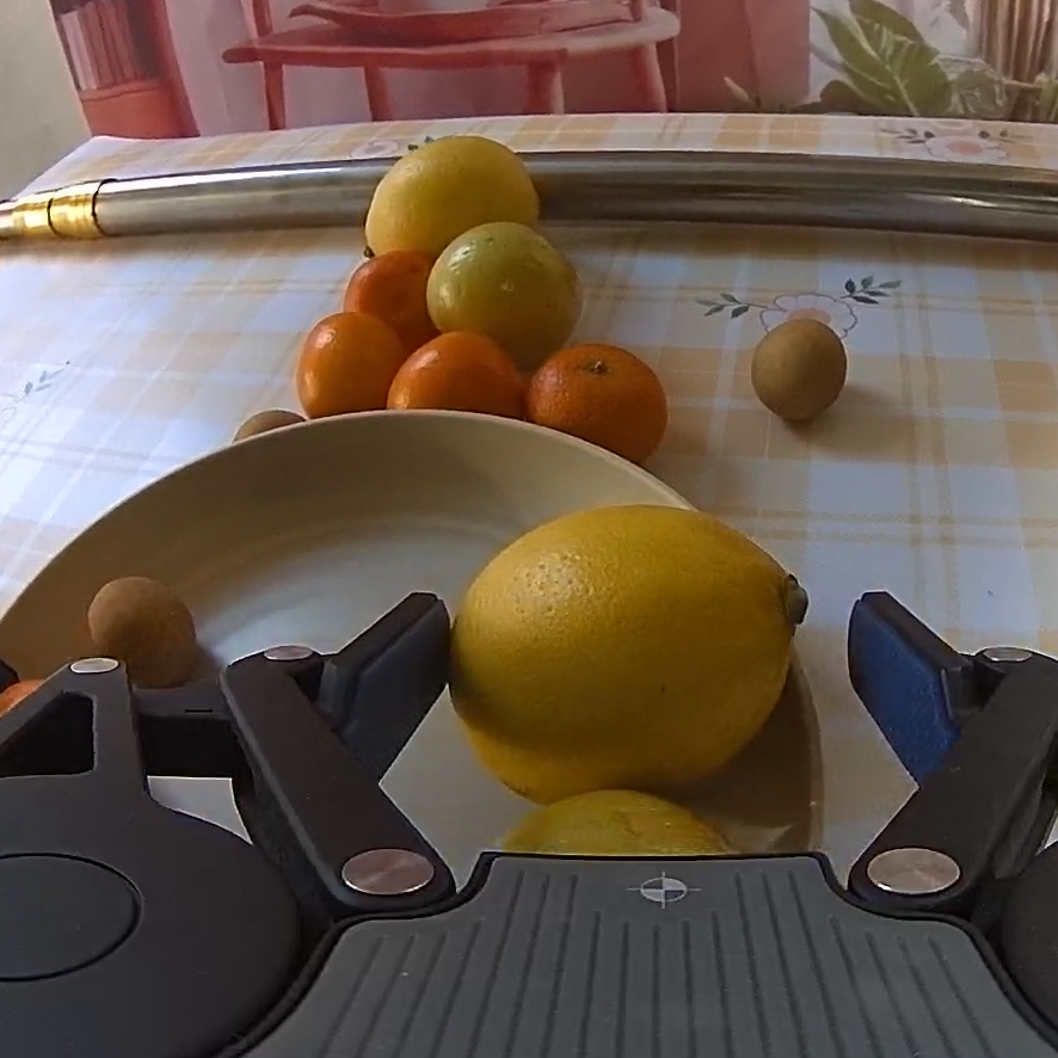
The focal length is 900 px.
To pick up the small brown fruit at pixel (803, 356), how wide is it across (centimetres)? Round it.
It's about 3 cm across.

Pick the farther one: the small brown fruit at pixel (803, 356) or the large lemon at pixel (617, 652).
I'd go with the small brown fruit.

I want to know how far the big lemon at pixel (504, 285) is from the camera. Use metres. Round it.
0.25 m, roughly.

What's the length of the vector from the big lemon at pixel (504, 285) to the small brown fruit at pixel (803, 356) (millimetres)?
Straight line: 87 mm.

